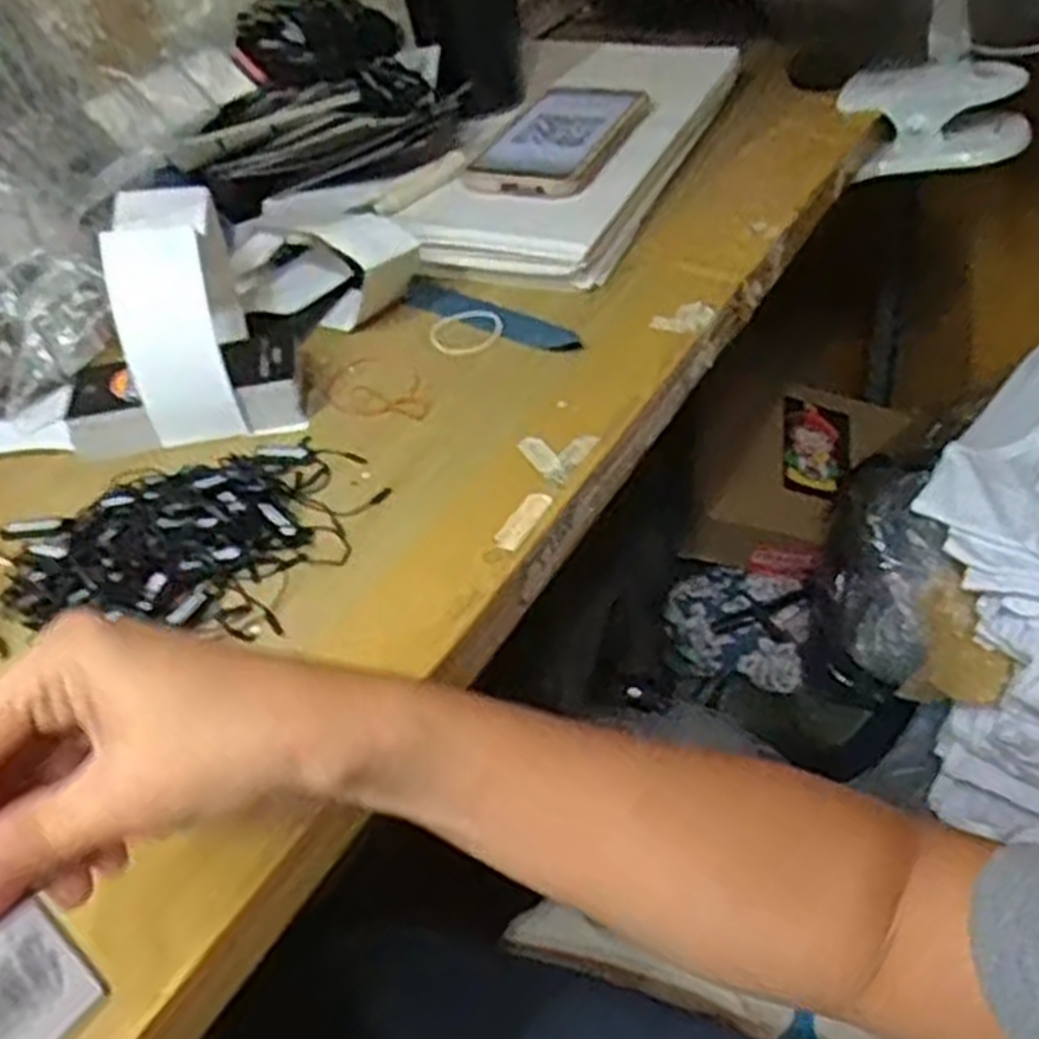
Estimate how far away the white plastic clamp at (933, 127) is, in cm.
73.6
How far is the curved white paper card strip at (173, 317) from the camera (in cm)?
49.0
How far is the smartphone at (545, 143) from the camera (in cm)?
65.2
